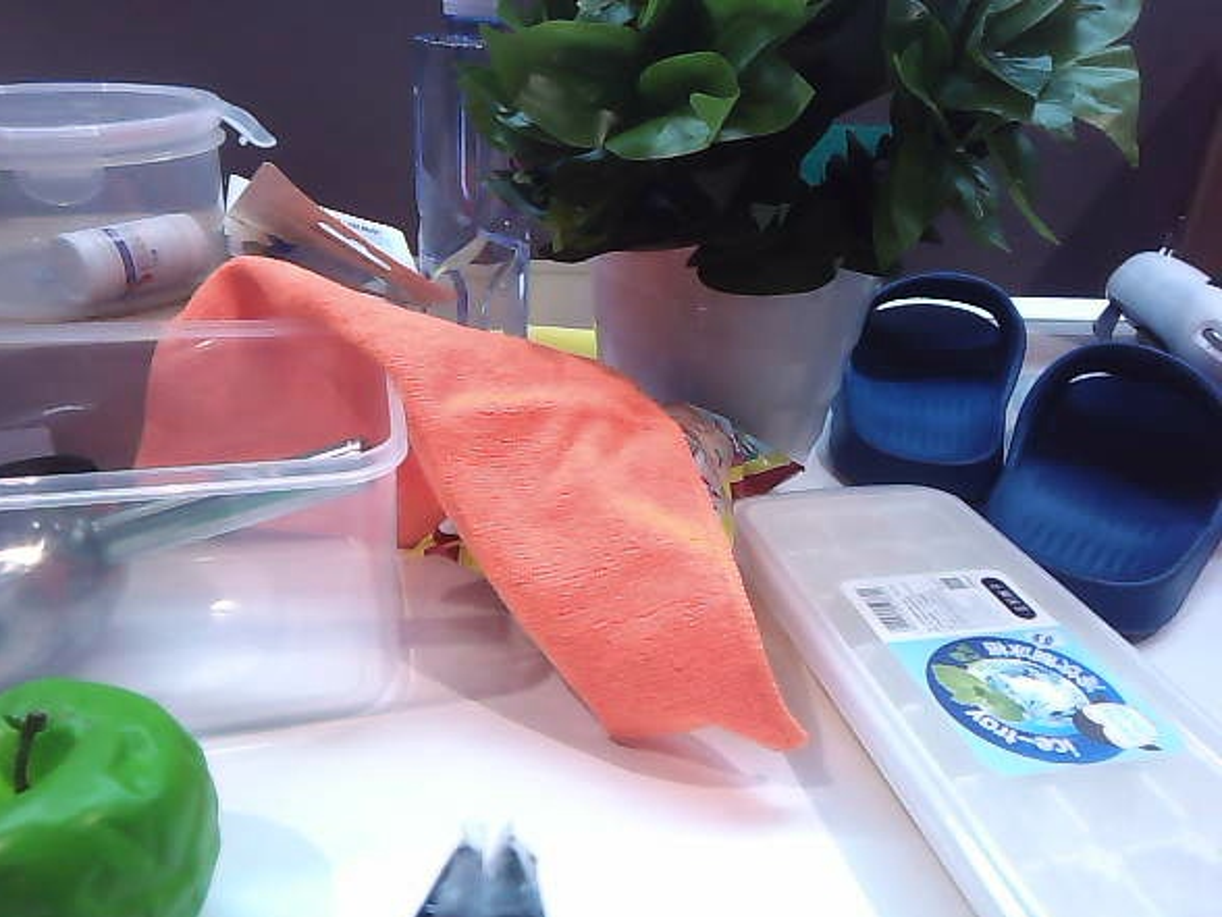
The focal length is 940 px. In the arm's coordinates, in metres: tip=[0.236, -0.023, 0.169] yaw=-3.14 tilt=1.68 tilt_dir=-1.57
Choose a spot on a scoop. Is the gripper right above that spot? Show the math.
Scoop: pixel (38, 593)
Where the gripper would land: below the image
Offset right in the image ~ -0.159 m
Offset up in the image ~ 0.175 m
Image right, in the arm's axes = (cos(yaw), sin(yaw)) = (cos(-3.14), sin(-3.14)) = (-1.000, -0.002)
Image up, in the arm's axes = (-sin(yaw), cos(yaw)) = (0.002, -1.000)
Move = offset right * image right + offset up * image up = -0.159 * (-1.000, -0.002) + 0.175 * (0.002, -1.000) = (0.159, -0.175) m
Target = tip + move = (0.236, -0.023) + (0.159, -0.175) = (0.395, -0.198) m
Length of the move = sqrt(0.159**2 + (-0.175)**2) = 0.236 m
Lined up (within 0.02 m)? 0.236 >= 0.02, so no
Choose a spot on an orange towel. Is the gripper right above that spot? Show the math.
Orange towel: pixel (539, 479)
Where the gripper would land: below the image
Offset right in the image ~ -0.008 m
Offset up in the image ~ 0.235 m
Image right, in the arm's axes = (cos(yaw), sin(yaw)) = (cos(-3.14), sin(-3.14)) = (-1.000, -0.002)
Image up, in the arm's axes = (-sin(yaw), cos(yaw)) = (0.002, -1.000)
Move = offset right * image right + offset up * image up = -0.008 * (-1.000, -0.002) + 0.235 * (0.002, -1.000) = (0.008, -0.235) m
Target = tip + move = (0.236, -0.023) + (0.008, -0.235) = (0.244, -0.258) m
Length of the move = sqrt(0.008**2 + (-0.235)**2) = 0.235 m
Lined up (within 0.02 m)? 0.235 >= 0.02, so no
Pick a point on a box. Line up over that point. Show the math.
Box: pixel (298, 612)
Where the gripper would land: below the image
Offset right in the image ~ -0.088 m
Offset up in the image ~ 0.195 m
Image right, in the arm's axes = (cos(yaw), sin(yaw)) = (cos(-3.14), sin(-3.14)) = (-1.000, -0.002)
Image up, in the arm's axes = (-sin(yaw), cos(yaw)) = (0.002, -1.000)
Move = offset right * image right + offset up * image up = -0.088 * (-1.000, -0.002) + 0.195 * (0.002, -1.000) = (0.088, -0.195) m
Target = tip + move = (0.236, -0.023) + (0.088, -0.195) = (0.324, -0.218) m
Length of the move = sqrt(0.088**2 + (-0.195)**2) = 0.214 m
Already lined up (within 0.02 m)? 0.214 >= 0.02, so no
